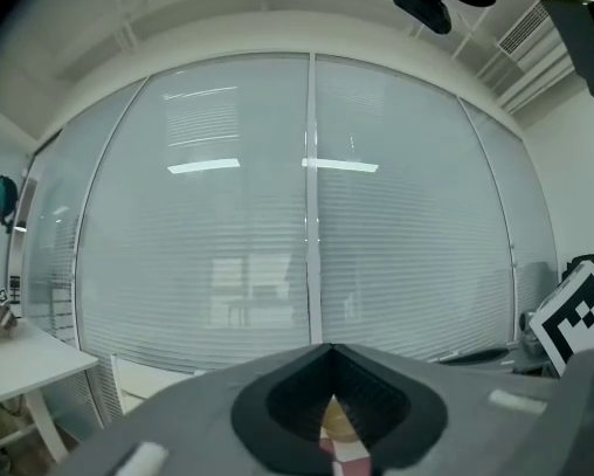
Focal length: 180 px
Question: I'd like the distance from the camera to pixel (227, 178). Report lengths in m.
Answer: ~0.588 meters.

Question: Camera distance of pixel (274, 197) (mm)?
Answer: ~572 millimeters.

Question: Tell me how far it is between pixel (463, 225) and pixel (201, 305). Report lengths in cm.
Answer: ~102.7 centimeters.

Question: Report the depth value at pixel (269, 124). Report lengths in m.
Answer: ~0.643 meters.

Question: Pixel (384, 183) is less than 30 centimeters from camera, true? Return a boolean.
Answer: False

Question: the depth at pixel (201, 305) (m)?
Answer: ~0.494 meters.

